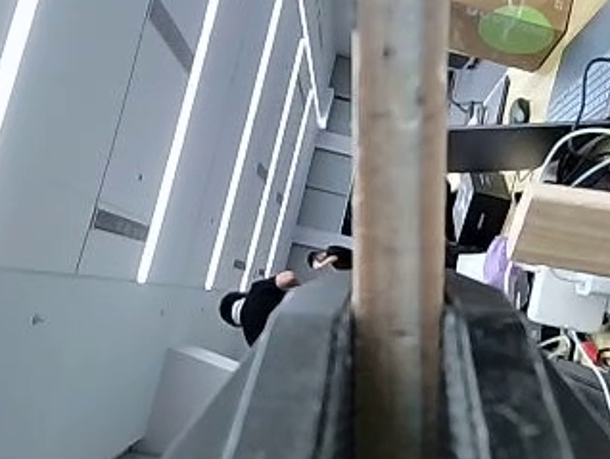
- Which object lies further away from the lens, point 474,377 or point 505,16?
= point 505,16
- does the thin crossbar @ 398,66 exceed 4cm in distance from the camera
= yes
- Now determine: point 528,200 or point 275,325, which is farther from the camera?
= point 528,200
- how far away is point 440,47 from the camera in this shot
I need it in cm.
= 7.2
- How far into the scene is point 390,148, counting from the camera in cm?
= 7.3
